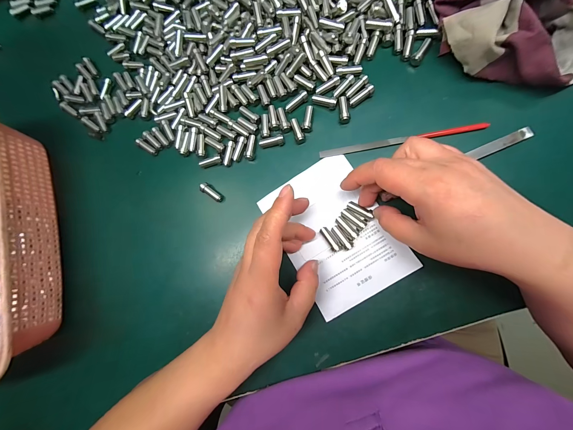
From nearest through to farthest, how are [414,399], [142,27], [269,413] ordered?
[414,399], [269,413], [142,27]

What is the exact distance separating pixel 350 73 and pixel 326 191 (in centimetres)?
12.5

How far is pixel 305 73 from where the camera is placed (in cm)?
26.6

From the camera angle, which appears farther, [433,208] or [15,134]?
[15,134]

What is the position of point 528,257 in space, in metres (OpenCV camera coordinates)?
(0.150, 0.026, 0.154)

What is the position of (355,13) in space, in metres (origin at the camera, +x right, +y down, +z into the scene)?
(0.071, -0.207, 0.254)

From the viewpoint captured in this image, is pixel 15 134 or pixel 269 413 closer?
pixel 269 413

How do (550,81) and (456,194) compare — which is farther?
(550,81)

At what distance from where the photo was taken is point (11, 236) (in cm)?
24.1

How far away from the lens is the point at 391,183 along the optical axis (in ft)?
0.589

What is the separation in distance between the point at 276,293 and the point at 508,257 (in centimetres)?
15.5

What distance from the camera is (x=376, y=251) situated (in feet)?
0.790

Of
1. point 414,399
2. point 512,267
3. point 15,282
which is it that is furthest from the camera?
point 15,282

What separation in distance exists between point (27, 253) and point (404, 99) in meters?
0.421

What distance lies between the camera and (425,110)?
250 millimetres

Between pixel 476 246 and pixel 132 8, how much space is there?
0.445 m

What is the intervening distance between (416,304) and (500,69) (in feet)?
0.746

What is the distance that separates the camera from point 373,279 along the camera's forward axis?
0.782 ft

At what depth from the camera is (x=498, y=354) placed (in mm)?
381

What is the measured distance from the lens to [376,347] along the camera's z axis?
0.235 m

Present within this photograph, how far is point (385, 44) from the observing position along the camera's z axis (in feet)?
0.850

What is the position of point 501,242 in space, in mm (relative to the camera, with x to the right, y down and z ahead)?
(136, 17, 157)

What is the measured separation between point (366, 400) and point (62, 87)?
48.7cm
